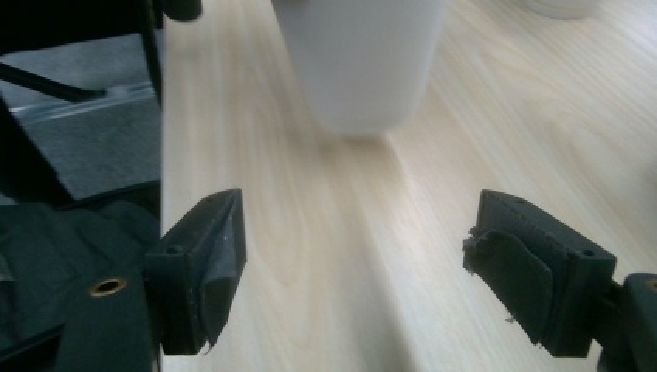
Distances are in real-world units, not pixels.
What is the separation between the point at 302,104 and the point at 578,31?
0.764 ft

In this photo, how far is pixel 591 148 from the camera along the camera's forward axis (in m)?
0.203

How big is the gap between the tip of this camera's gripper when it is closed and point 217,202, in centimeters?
4.5

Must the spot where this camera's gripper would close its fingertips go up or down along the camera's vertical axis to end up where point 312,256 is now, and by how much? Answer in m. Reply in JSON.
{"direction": "down", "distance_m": 0.030}

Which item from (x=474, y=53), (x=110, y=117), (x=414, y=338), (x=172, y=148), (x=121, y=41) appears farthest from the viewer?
(x=121, y=41)

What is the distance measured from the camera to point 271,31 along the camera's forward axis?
28.9 cm

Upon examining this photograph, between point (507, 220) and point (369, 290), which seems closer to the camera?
point (507, 220)

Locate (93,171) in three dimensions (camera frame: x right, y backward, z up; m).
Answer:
(-0.712, -1.016, 0.044)

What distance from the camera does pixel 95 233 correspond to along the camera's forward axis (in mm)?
297

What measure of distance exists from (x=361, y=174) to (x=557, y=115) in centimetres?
13.8

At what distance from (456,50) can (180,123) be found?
8.44 inches

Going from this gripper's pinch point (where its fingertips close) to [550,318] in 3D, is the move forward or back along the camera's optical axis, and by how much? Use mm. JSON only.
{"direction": "back", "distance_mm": 43}

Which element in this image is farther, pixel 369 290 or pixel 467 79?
pixel 467 79

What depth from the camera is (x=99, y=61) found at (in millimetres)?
1322

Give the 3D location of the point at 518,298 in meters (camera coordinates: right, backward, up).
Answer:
(0.045, -0.079, -0.026)

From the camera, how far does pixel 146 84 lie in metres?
1.232

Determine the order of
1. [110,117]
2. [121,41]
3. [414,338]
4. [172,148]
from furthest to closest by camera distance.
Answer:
[121,41] > [110,117] > [172,148] > [414,338]

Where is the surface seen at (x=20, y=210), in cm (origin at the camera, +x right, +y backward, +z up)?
(-29.2, -31.9, -2.3)

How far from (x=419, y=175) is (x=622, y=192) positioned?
0.110 metres

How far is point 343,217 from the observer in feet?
0.604

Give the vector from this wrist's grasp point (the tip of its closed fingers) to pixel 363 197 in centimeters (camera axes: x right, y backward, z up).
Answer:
(1.1, -7.8, 0.0)

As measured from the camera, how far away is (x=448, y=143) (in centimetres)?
21.1

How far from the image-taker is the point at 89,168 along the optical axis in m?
1.025

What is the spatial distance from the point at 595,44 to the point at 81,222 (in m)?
0.457

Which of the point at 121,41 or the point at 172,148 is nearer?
the point at 172,148

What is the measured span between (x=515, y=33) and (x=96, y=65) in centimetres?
151.6

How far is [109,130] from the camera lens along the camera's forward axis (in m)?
1.107
